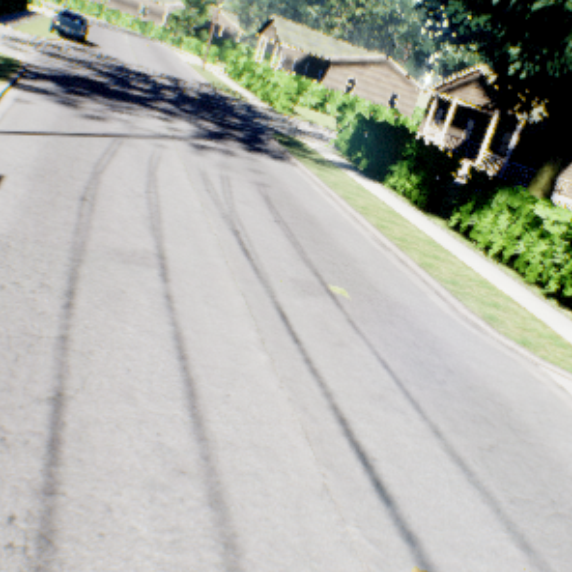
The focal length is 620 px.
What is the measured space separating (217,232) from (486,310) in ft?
17.4

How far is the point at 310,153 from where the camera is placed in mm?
24706

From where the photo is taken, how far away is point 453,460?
652 cm

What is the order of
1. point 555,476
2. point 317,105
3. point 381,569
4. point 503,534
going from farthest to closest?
1. point 317,105
2. point 555,476
3. point 503,534
4. point 381,569

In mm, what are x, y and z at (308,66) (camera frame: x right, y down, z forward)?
(2647, -23844, 65526)

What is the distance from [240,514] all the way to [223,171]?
12921 mm

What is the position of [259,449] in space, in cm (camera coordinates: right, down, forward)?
(-19, 146, 590)

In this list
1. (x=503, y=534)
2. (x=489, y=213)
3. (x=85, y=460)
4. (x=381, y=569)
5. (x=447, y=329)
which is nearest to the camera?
(x=381, y=569)

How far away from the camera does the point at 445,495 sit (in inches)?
233

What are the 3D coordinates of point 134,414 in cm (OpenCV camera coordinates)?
(-129, 111, 592)

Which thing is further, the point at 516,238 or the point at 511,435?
the point at 516,238

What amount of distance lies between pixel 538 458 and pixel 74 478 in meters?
4.93

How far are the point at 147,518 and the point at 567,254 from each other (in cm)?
1255

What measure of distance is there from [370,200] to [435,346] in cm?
1034

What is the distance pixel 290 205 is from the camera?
50.9 ft

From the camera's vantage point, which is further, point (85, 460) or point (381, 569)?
point (85, 460)

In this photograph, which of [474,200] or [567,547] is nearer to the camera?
[567,547]

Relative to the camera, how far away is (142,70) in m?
35.9

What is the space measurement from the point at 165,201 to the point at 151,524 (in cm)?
859

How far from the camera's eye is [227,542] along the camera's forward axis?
4780mm

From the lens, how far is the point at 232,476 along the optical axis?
5463 mm

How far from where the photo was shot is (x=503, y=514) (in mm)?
5863

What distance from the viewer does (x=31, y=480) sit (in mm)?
4904
